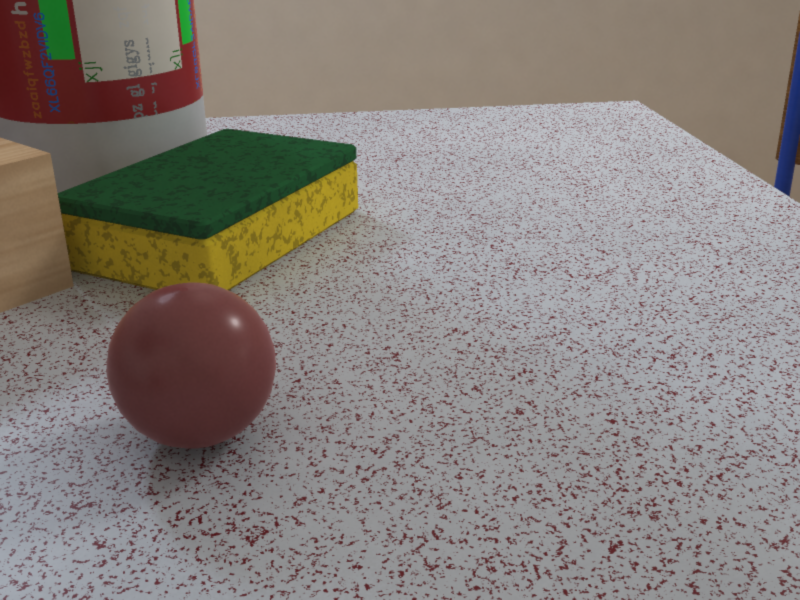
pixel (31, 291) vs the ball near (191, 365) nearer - the ball near (191, 365)
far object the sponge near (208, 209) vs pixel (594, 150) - pixel (594, 150)
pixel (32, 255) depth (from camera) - 301 millimeters
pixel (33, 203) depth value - 297 millimeters
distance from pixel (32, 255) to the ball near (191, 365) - 125 millimeters
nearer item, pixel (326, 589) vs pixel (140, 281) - pixel (326, 589)
